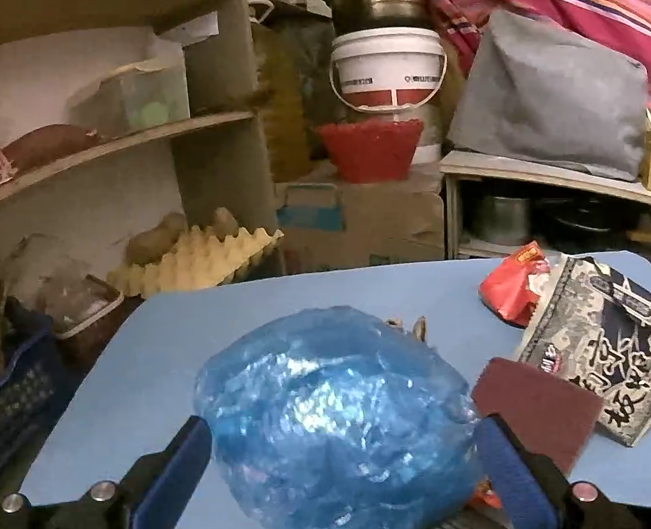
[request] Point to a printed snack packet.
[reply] (617, 353)
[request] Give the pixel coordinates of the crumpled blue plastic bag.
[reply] (336, 429)
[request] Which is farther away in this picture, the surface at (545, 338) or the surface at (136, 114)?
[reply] surface at (136, 114)
